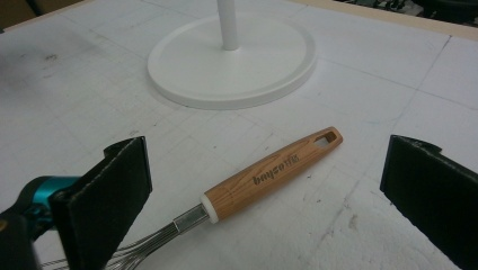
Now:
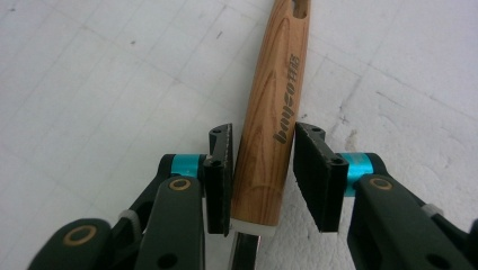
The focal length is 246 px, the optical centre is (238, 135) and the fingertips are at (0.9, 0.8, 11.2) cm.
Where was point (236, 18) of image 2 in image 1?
[277, 141]
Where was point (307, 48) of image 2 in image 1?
[320, 159]
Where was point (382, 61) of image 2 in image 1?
[374, 173]
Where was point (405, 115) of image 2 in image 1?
[393, 210]
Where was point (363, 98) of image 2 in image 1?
[361, 194]
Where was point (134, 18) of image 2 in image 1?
[218, 135]
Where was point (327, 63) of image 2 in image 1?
[335, 170]
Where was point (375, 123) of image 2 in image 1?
[371, 212]
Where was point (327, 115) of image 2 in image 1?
[335, 202]
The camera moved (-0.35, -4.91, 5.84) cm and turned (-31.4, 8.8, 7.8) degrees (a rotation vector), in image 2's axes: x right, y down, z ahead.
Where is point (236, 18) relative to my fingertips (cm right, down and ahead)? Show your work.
In image 1: (277, 141)
Lens distortion: small
Without the rotation = (277, 141) rotated by (31.4, -8.8, -7.8) degrees = (231, -10)
Parallax in y = -10 - 18 = -28 px
Pixels from centre = -10 - 135 = -145 px
Depth = (focal length × move down - pixels from centre × move ahead) / parallax = (246 × (-4.91) - (-145) × 5.84) / (-28) = (-1207.86 - (-846.8)) / (-28) = -361.06 / (-28) = 12.9 cm
Right of the camera = (x - centre x) × depth / focal length = (236 - 238) × 12.9 / 246 = -0.1 cm
Down from the camera = (y - centre y) × depth / focal length = (18 - 135) × 12.9 / 246 = -6.1 cm
Offset = (right, down, depth) - fingertips = (-0.1, -6.1, 12.9) - (0.9, 0.8, 11.2) = (-1.0, -6.9, 1.7) cm
Between the fingers? no
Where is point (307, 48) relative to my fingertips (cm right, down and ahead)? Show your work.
In image 1: (320, 159)
Lens distortion: small
Without the rotation = (320, 159) rotated by (31.4, -8.8, -7.8) degrees = (279, 8)
Parallax in y = 8 - 48 = -40 px
Pixels from centre = 8 - 135 = -127 px
Depth = (focal length × move down - pixels from centre × move ahead) / parallax = (246 × (-4.91) - (-127) × 5.84) / (-40) = (-1207.86 - (-741.68)) / (-40) = -466.18 / (-40) = 11.7 cm
Right of the camera = (x - centre x) × depth / focal length = (307 - 238) × 11.7 / 246 = 3.3 cm
Down from the camera = (y - centre y) × depth / focal length = (48 - 135) × 11.7 / 246 = -4.1 cm
Offset = (right, down, depth) - fingertips = (3.3, -4.1, 11.7) - (0.9, 0.8, 11.2) = (2.4, -4.9, 0.5) cm
Between the fingers? no
